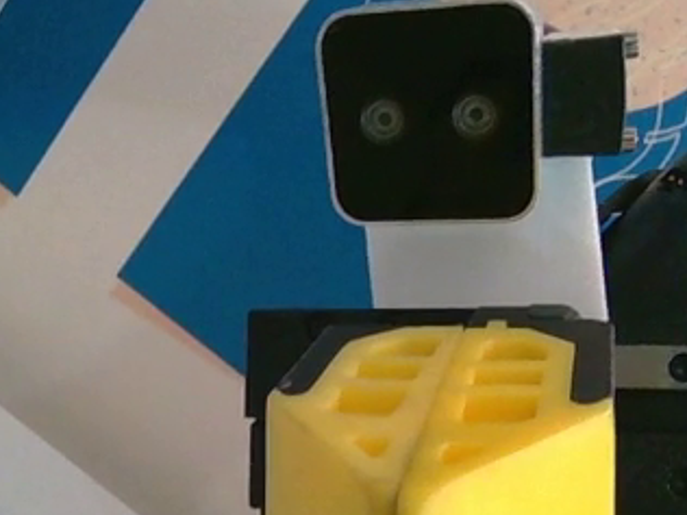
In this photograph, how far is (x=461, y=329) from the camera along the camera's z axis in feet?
0.505

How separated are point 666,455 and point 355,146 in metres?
0.087

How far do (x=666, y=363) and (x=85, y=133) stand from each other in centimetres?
65.0

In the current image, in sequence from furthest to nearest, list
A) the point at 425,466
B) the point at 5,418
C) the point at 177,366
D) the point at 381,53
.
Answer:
the point at 177,366
the point at 5,418
the point at 381,53
the point at 425,466

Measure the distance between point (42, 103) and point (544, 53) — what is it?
65.5 cm

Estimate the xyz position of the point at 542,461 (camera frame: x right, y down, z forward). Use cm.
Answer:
(2.5, 2.5, 10.3)

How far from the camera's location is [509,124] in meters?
0.169

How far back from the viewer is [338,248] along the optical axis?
71.2 centimetres

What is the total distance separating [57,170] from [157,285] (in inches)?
5.13

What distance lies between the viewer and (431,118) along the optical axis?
172 mm

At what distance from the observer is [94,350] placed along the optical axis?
747 millimetres

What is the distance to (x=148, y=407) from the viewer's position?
29.19 inches

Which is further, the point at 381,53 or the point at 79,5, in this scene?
the point at 79,5

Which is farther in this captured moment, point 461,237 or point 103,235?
point 103,235

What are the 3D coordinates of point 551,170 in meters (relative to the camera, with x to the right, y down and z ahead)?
(0.043, -0.018, 0.180)

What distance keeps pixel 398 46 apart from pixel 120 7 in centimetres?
61.9

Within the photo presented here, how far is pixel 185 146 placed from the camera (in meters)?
0.730

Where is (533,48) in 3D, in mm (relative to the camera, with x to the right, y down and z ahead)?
(36, -39, 165)

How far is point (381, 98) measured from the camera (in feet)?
0.567

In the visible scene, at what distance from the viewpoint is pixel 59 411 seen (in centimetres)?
75.4

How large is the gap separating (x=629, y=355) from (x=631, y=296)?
0.288 feet

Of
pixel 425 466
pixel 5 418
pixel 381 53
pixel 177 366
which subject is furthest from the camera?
pixel 177 366

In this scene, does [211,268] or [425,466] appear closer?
[425,466]
